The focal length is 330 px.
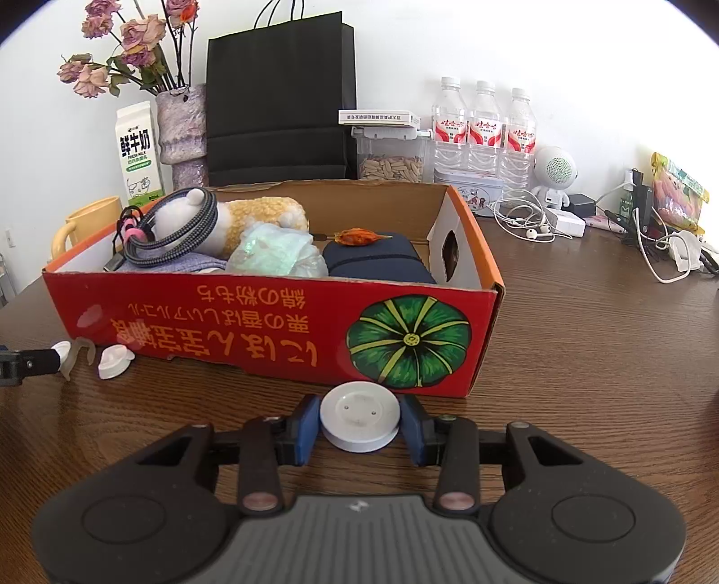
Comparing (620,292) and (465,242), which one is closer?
(465,242)

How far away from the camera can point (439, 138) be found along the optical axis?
1.583ft

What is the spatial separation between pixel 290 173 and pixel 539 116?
0.466 metres

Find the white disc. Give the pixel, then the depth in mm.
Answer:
[360,416], 140 mm

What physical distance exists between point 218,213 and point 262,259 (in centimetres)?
11.1

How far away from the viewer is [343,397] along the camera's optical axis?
148 mm

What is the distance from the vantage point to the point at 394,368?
169 mm

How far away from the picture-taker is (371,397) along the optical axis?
149mm

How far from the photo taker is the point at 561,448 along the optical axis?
7.0cm

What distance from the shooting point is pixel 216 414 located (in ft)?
0.551

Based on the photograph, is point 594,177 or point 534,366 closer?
point 534,366

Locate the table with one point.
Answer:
[584, 360]

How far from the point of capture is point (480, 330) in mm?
148

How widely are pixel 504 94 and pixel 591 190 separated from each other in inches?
10.16

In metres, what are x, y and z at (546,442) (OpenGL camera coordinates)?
(0.049, -0.031, -0.075)

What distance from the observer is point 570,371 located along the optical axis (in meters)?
0.195

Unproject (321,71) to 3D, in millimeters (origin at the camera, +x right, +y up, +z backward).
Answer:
(-60, 382, -395)

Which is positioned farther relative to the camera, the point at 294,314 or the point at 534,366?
the point at 534,366

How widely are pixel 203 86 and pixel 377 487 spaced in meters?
0.651
